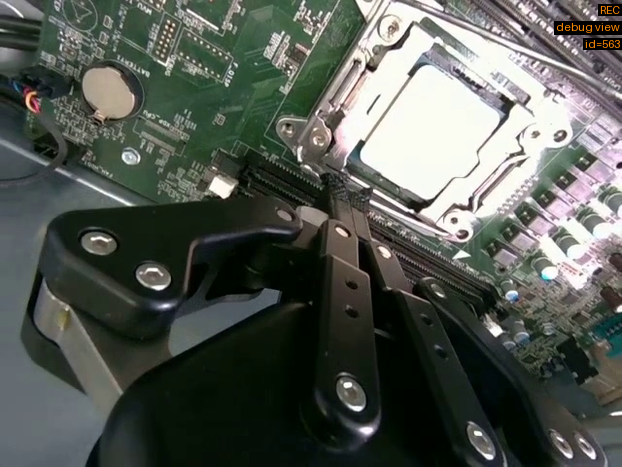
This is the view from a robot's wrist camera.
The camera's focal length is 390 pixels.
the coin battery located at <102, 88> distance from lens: 15cm
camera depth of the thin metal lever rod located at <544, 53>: 14cm
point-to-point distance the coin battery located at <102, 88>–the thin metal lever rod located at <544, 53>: 16cm
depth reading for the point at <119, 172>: 17cm
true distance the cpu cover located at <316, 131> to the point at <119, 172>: 9cm
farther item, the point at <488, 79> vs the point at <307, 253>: the point at <488, 79>
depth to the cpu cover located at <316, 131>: 15cm
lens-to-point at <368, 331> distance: 8cm
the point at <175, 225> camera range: 9cm
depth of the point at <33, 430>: 26cm
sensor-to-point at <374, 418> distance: 6cm
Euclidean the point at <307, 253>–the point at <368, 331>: 4cm
